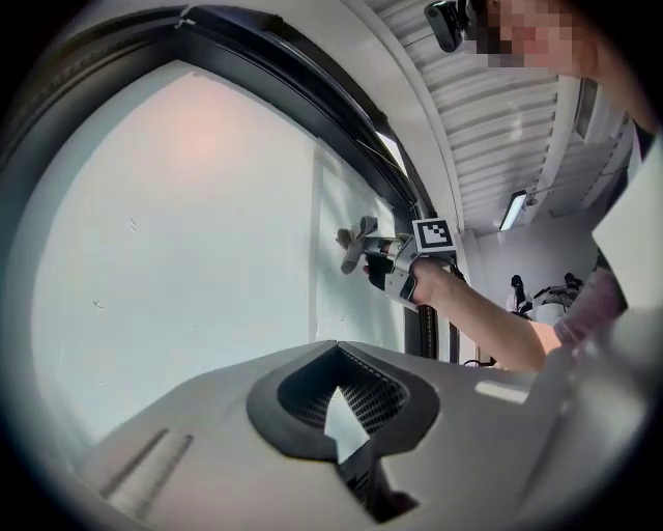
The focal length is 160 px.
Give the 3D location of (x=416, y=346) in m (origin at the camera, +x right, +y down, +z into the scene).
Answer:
(0.266, 0.260, 0.423)

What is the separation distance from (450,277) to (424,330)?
0.301 metres

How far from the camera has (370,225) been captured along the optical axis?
308 mm

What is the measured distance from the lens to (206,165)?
147 millimetres

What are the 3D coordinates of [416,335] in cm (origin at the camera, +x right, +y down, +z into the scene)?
(26.7, 22.5, 43.4)

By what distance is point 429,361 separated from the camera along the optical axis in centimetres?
6.7

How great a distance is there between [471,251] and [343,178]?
3.288 metres

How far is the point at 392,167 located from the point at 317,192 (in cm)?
28.0

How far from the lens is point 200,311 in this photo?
12.7 cm

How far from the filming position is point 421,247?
220 mm

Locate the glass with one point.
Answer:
[186, 228]

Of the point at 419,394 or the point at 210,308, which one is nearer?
the point at 419,394

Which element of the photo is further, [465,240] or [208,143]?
[465,240]

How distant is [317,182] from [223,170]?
0.592 feet

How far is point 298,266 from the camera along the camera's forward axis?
229 mm

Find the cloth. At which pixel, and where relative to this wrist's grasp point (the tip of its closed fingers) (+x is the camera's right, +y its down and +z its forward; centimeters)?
[354,241], offset (3.5, -9.7, 18.2)

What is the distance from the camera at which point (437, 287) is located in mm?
211

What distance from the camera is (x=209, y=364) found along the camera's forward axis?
0.119 m
